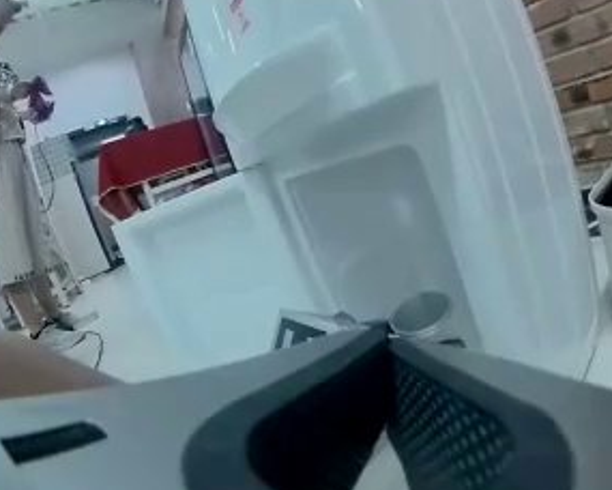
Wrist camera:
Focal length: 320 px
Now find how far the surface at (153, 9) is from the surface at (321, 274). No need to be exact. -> That's roughly 4.01 metres.
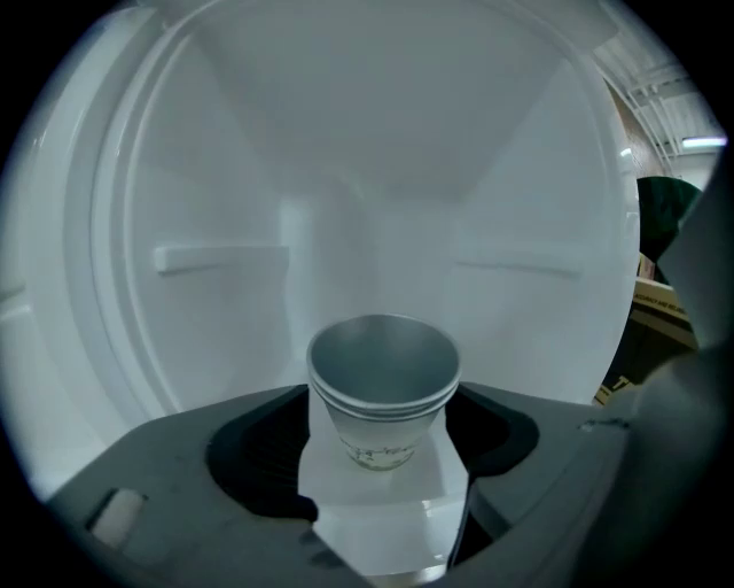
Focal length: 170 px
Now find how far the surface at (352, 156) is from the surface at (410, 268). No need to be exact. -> That's roughly 0.19 metres.
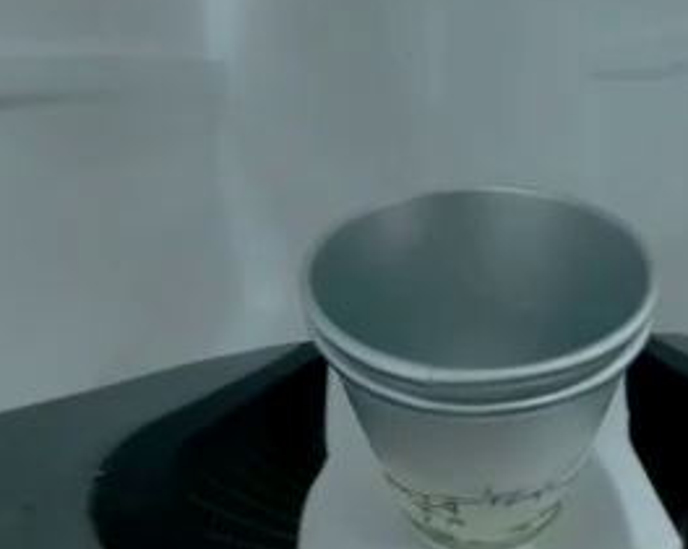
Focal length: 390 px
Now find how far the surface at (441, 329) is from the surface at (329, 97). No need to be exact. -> That's roughly 0.21 metres.
